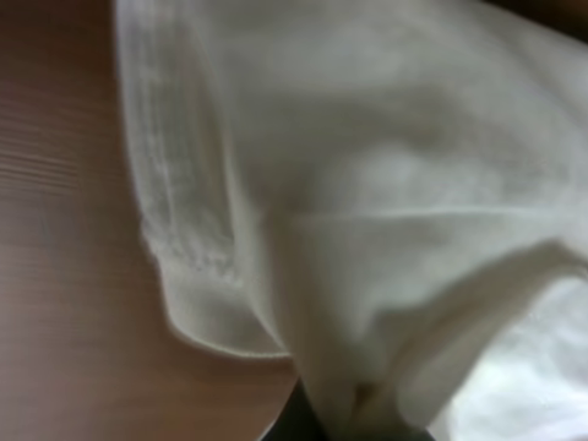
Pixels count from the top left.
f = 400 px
1. What is the remaining forward travel for the fingers to reach the white fabric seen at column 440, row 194, in cm? Answer in a sentence.
Measured along the approach axis, the fingertips are short of the white fabric by 4.3 cm.
2. Is the white fabric sitting left or right of the fingertips? Answer in a sentence.
To line up with the white fabric, the gripper must shift right.
3. up or down, tool frame, gripper line to the white fabric, how far
Use cm. Answer in a sentence.
The up/down move of the end effector in its own frame that lines it up with the white fabric is 2.6 cm up.
